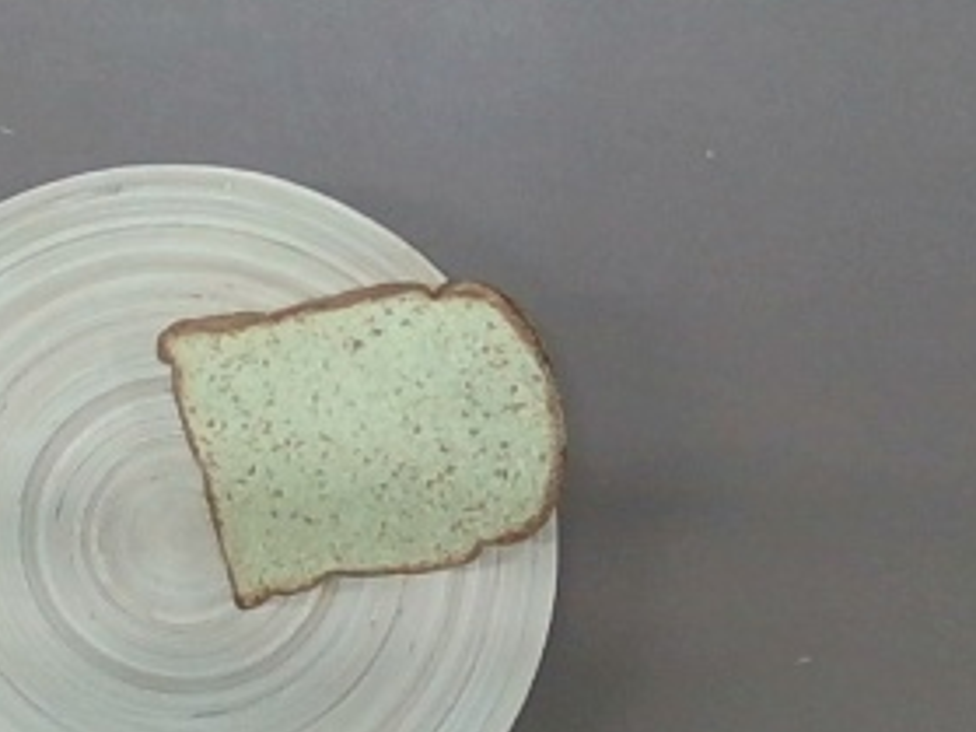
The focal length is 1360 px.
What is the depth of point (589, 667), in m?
0.57
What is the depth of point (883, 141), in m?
0.54
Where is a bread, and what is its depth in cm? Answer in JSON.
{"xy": [376, 429], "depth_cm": 51.2}
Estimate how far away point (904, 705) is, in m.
0.56
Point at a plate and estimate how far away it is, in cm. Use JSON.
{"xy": [43, 670], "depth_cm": 56.0}
